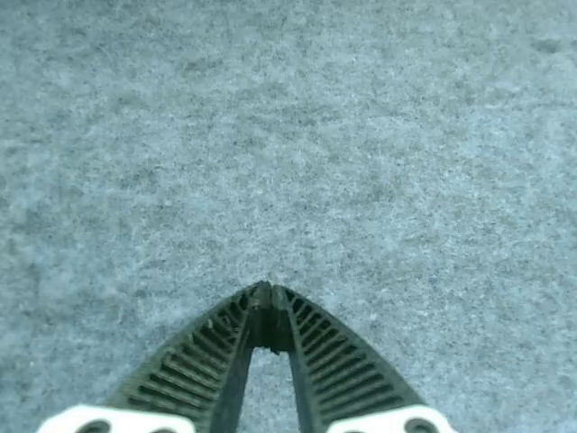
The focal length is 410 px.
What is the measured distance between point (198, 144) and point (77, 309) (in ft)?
0.265

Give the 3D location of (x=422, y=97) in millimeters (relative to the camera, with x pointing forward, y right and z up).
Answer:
(194, 59, 57)

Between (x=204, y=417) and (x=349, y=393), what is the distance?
0.097 ft

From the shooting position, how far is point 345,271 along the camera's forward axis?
162 mm

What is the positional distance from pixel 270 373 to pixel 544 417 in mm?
100

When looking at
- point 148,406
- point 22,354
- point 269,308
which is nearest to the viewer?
point 148,406

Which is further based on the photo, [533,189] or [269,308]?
[533,189]

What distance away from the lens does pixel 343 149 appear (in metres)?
0.182

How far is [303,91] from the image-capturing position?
19.2 centimetres

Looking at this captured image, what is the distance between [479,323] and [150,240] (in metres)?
0.132

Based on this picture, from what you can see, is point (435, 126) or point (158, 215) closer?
point (158, 215)

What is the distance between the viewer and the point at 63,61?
0.190 metres

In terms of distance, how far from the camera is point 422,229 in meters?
0.170

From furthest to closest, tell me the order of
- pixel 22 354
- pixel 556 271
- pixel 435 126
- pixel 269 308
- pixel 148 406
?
1. pixel 435 126
2. pixel 556 271
3. pixel 22 354
4. pixel 269 308
5. pixel 148 406

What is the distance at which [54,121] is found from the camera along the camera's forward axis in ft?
0.586

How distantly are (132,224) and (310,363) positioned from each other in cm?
10.3

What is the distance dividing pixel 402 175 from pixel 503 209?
45mm

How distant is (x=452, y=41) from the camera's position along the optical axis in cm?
20.9

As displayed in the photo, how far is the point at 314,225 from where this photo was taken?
168 millimetres

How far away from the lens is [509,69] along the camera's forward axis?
204 mm

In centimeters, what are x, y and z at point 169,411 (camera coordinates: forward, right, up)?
(7.9, -2.5, -3.8)

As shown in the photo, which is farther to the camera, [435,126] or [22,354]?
[435,126]

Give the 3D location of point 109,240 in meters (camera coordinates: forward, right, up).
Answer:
(0.161, -0.074, -0.009)
